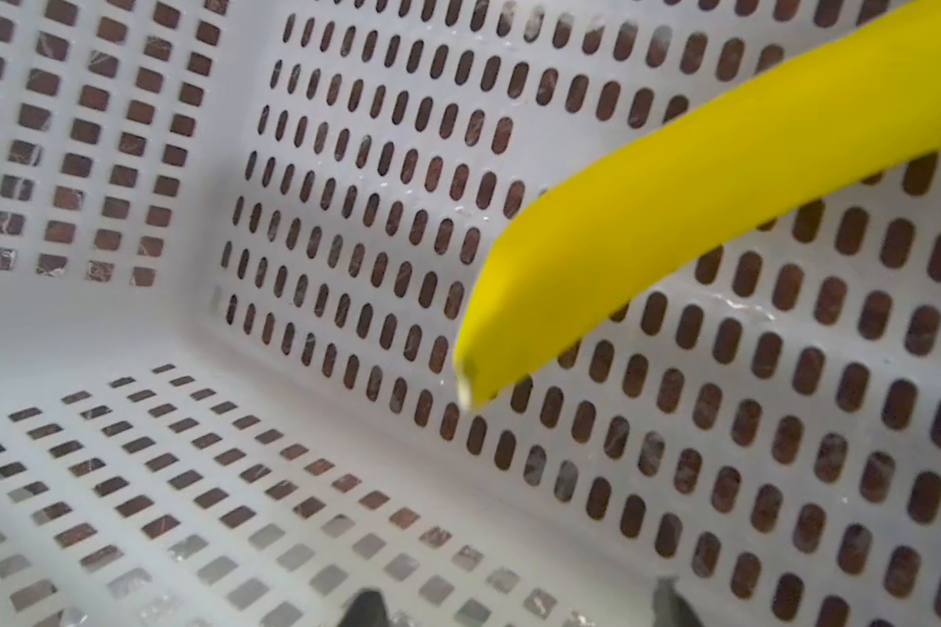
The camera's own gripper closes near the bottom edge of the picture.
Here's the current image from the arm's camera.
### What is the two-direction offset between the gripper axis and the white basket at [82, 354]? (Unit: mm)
141 mm left, 37 mm down.

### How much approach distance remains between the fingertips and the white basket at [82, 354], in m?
About 0.112 m.

